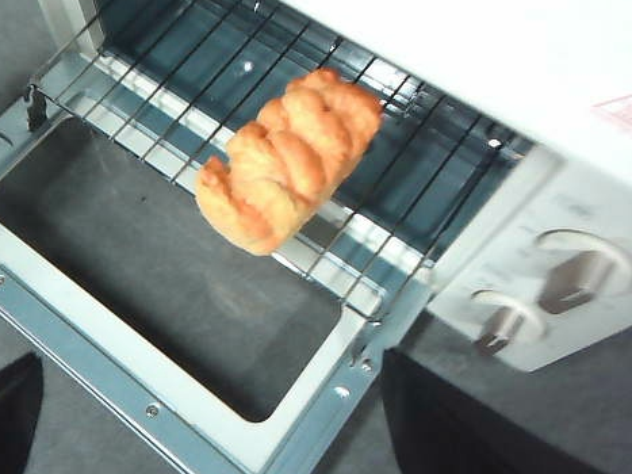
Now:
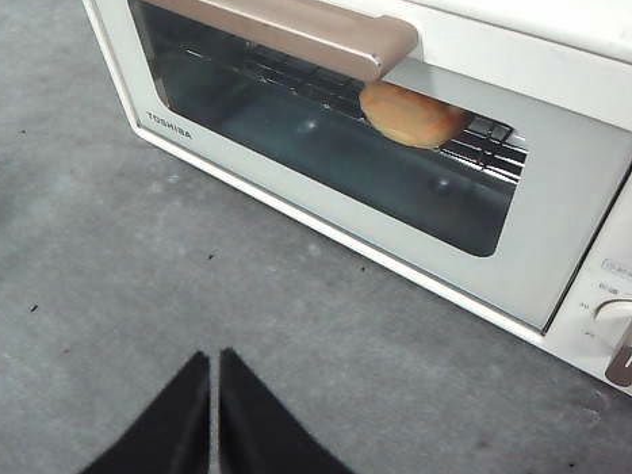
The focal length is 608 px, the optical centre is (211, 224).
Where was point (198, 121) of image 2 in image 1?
[133, 67]
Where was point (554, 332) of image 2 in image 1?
[439, 301]
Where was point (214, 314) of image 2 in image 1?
[146, 259]
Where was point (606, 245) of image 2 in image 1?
[489, 255]
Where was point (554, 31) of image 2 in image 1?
[471, 101]
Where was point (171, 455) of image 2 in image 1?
on the gripper
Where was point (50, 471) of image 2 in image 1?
out of view
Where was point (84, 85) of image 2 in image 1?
out of view
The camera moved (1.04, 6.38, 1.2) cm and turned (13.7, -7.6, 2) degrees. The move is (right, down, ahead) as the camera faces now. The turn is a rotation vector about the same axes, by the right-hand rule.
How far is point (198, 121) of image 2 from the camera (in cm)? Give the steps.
Match in image 1: (133, 67)
Lens distortion: small
With the camera's turn undone = (133, 67) rotated by (-13.7, 7.6, -2) degrees = (213, 218)
Disparity in y = 218 − 121 = 97 px
Pixels from centre = 218 − 224 = -6 px
Depth = (focal length × move down − pixels from centre × move ahead) / disparity = (608 × 6.38 − (-6) × 1.2) / 97 = (3879.04 − (-7.2)) / 97 = 3886.24 / 97 = 40.1 cm
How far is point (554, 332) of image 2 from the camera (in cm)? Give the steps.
Match in image 1: (439, 301)
Lens distortion: small
With the camera's turn undone = (439, 301) rotated by (-13.7, 7.6, -2) degrees = (561, 456)
Disparity in y = 456 − 332 = 124 px
Pixels from centre = 456 − 224 = 232 px
Depth = (focal length × move down − pixels from centre × move ahead) / disparity = (608 × 6.38 − 232 × 1.2) / 124 = (3879.04 − 278.4) / 124 = 3600.64 / 124 = 29.0 cm
